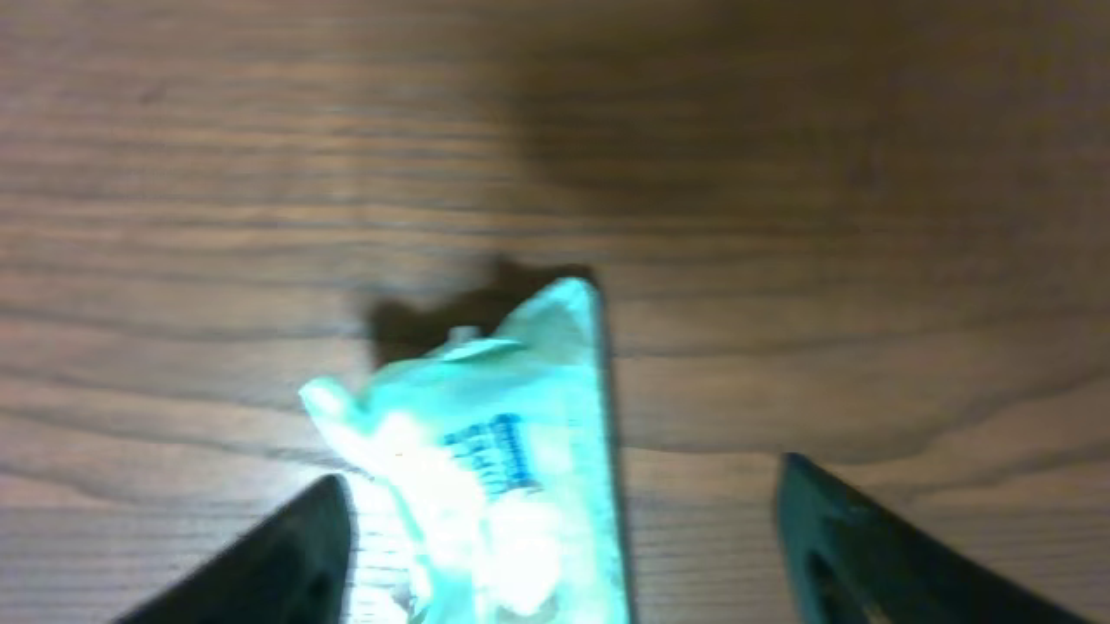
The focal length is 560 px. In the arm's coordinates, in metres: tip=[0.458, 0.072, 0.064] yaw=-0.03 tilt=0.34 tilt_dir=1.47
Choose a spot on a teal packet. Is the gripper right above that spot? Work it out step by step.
Teal packet: pixel (472, 427)
Where the gripper would land: (545, 437)
Offset right in the image ~ -0.017 m
Offset up in the image ~ 0.003 m
Image right, in the arm's axes = (cos(yaw), sin(yaw)) = (cos(-0.03), sin(-0.03)) = (1.000, -0.030)
Image up, in the arm's axes = (-sin(yaw), cos(yaw)) = (0.030, 1.000)
Move = offset right * image right + offset up * image up = -0.017 * (1.000, -0.030) + 0.003 * (0.030, 1.000) = (-0.017, 0.004) m
Goal = tip + move = (0.458, 0.072) + (-0.017, 0.004) = (0.441, 0.076) m
Distance to move = sqrt((-0.017)**2 + 0.004**2) = 0.017 m
Lined up (within 0.02 m)? 0.017 < 0.02, so yes
